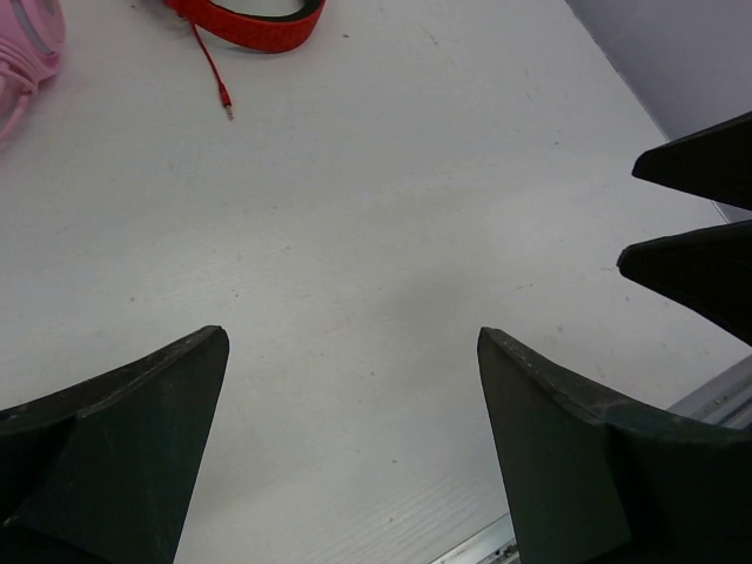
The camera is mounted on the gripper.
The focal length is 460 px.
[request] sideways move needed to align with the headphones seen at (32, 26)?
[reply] Roughly 22.8 centimeters left for the headphones seen at (32, 26).
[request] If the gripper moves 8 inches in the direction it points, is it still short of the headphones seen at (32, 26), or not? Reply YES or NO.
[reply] YES.
